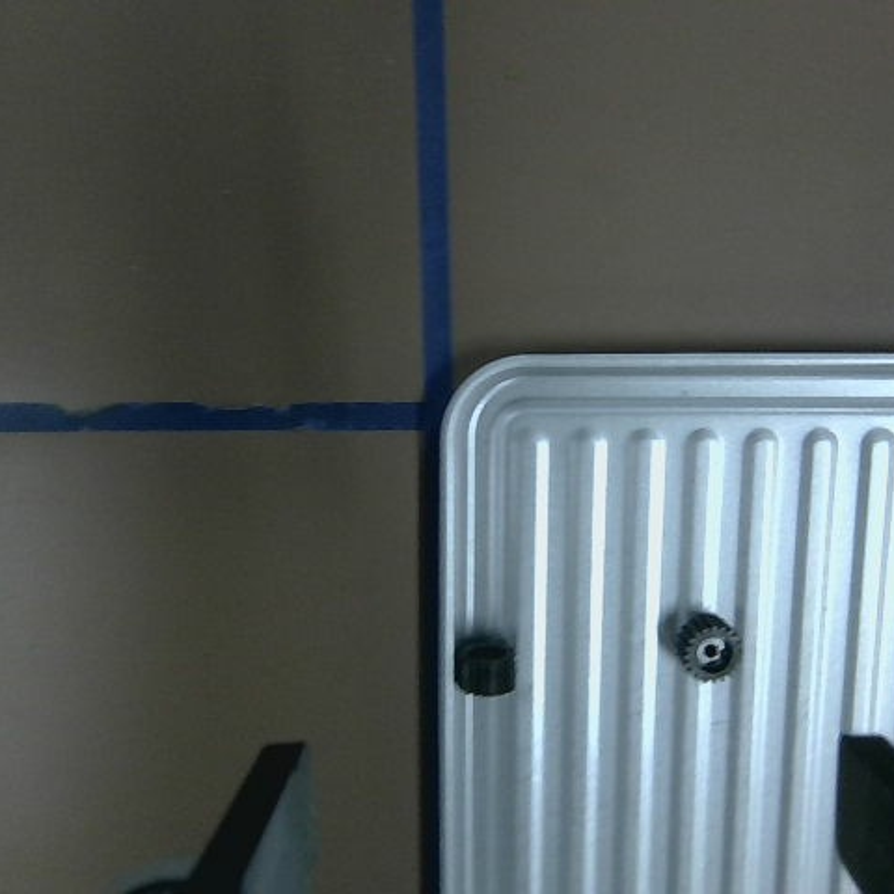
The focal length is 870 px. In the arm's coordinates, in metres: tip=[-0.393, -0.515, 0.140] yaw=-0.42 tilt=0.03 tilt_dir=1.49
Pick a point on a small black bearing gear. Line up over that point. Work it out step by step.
Small black bearing gear: pixel (706, 643)
Spot straight below the gripper: (543, 575)
Error right in the image ~ 0.056 m
Error up in the image ~ -0.023 m
Image right, in the arm's axes = (cos(yaw), sin(yaw)) = (cos(-0.42), sin(-0.42)) = (0.913, -0.408)
Image up, in the arm's axes = (-sin(yaw), cos(yaw)) = (0.408, 0.913)
Move = error right * image right + error up * image up = 0.056 * (0.913, -0.408) + (-0.023) * (0.408, 0.913) = (0.042, -0.044) m
Target = tip + move = (-0.393, -0.515) + (0.042, -0.044) = (-0.351, -0.559) m
Length of the move = sqrt(0.042**2 + (-0.044)**2) = 0.061 m
Lined up to begin with (within 0.02 m)? 0.061 >= 0.02, so no
